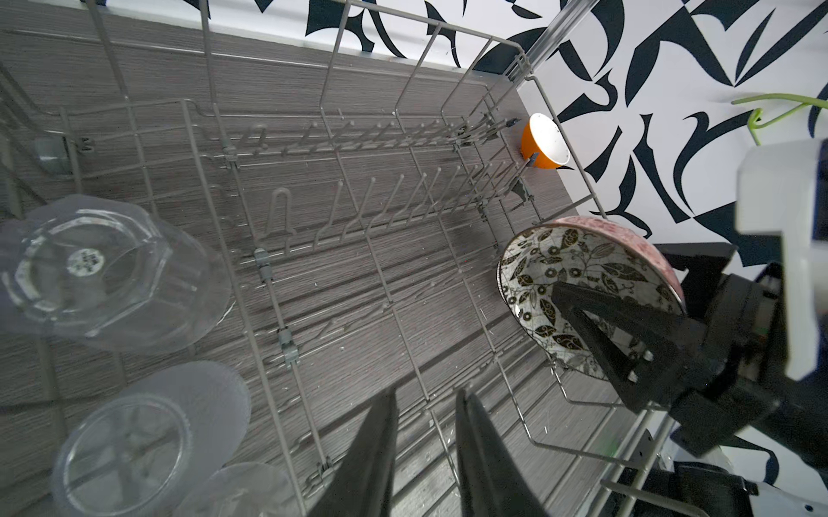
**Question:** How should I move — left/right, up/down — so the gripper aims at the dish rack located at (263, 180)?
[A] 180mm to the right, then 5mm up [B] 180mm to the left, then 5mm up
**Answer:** B

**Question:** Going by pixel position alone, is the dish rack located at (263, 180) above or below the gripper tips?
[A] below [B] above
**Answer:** B

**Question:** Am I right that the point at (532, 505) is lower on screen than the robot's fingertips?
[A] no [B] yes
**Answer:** B

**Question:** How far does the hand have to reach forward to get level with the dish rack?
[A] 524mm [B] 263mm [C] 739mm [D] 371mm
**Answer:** B

